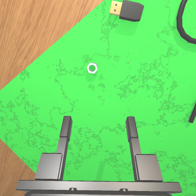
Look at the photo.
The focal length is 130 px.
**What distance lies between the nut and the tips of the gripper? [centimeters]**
7.1 cm

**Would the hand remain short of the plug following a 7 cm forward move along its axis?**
Yes

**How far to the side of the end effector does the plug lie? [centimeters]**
Right 3.0 cm

